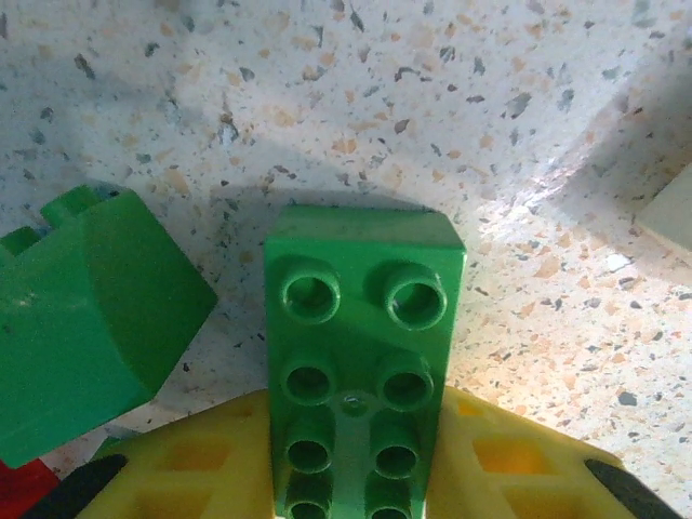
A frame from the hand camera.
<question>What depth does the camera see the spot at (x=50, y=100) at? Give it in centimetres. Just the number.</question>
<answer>7.6</answer>
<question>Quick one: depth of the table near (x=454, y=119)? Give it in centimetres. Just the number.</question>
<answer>7.5</answer>
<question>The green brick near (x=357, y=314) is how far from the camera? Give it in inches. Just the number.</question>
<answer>2.7</answer>
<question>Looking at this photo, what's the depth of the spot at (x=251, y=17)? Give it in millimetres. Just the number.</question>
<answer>70</answer>
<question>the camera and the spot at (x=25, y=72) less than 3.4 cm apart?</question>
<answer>No.</answer>
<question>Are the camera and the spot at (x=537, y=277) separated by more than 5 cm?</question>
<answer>Yes.</answer>
